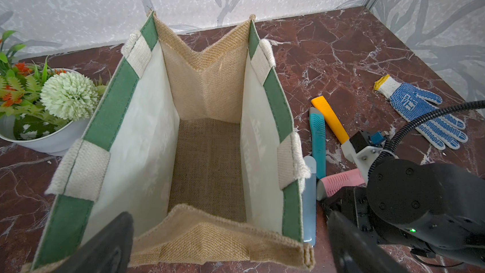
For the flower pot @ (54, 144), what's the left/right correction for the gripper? left: 0.267 m
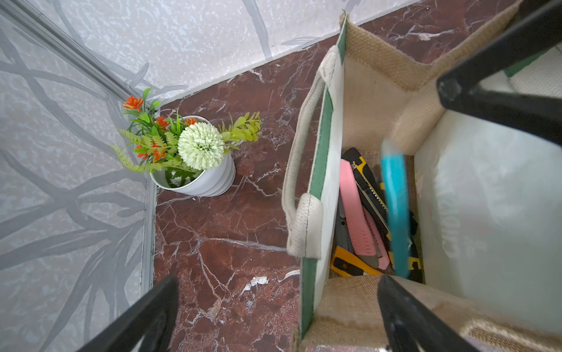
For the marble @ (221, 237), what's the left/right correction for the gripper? left: 0.114 m
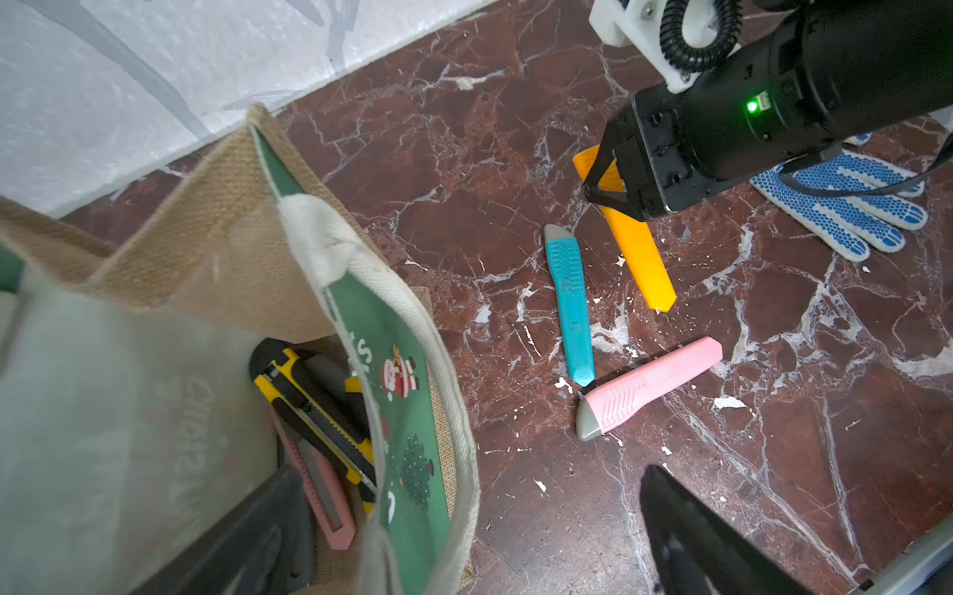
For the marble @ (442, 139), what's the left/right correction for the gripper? left: 0.040 m
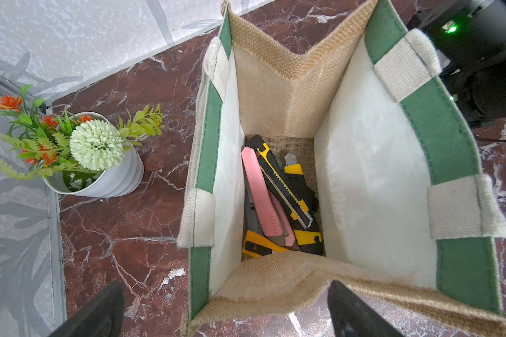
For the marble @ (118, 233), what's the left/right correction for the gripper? left: 0.214 m
